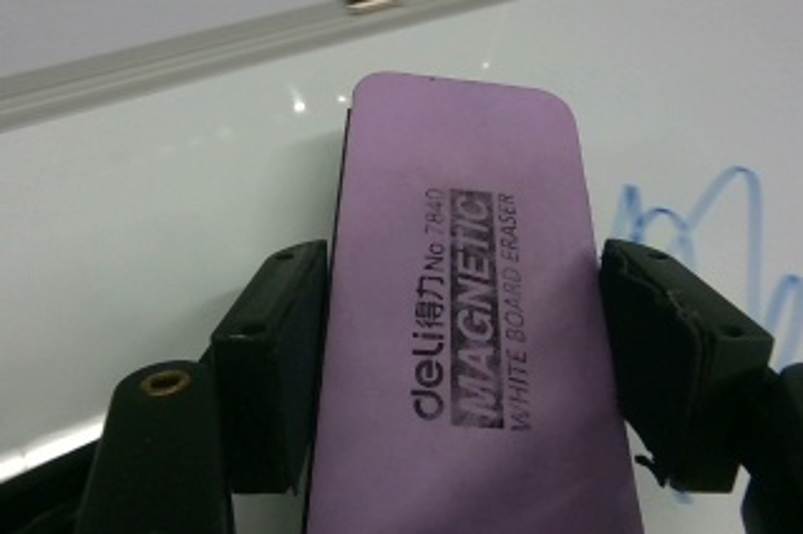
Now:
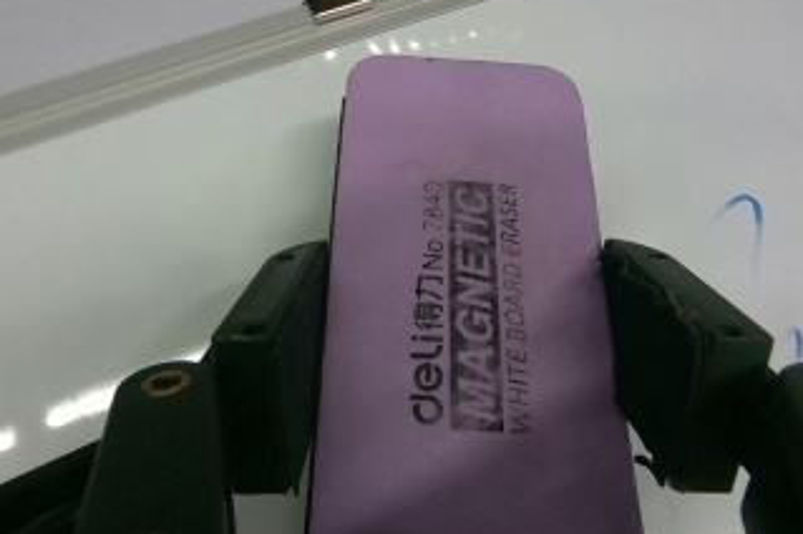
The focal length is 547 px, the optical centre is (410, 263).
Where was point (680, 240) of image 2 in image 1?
[690, 203]
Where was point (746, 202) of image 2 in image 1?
[739, 175]
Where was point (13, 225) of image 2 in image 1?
[76, 180]
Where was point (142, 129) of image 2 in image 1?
[196, 99]
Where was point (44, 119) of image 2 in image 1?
[101, 88]
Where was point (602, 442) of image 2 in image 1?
on the gripper
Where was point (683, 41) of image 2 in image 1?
[675, 42]
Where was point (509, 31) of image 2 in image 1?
[525, 28]
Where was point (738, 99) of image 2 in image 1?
[726, 90]
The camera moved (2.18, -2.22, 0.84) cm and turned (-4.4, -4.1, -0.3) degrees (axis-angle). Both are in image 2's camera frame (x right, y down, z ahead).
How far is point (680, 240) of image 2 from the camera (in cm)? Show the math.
Same point in image 1: (690, 203)
Lens distortion: small
Corrected for the turn = (690, 203) rotated by (4.4, 4.1, 0.3) degrees = (746, 158)
Shift in y = 158 - 240 = -82 px
Pixels from centre = 158 - 263 = -105 px
Depth = (focal length * move down - pixels from centre * move ahead) / shift = (547 * (-2.22) - (-105) * 0.84) / (-82) = (-1214.34 - (-88.2)) / (-82) = -1126.14 / (-82) = 13.7 cm
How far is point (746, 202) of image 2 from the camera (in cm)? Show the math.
Same point in image 1: (739, 175)
Lens distortion: small
Corrected for the turn = (739, 175) rotated by (4.4, 4.1, 0.3) degrees = (801, 128)
Shift in y = 128 - 202 = -74 px
Pixels from centre = 128 - 263 = -135 px
Depth = (focal length * move down - pixels from centre * move ahead) / shift = (547 * (-2.22) - (-135) * 0.84) / (-74) = (-1214.34 - (-113.4)) / (-74) = -1100.94 / (-74) = 14.9 cm
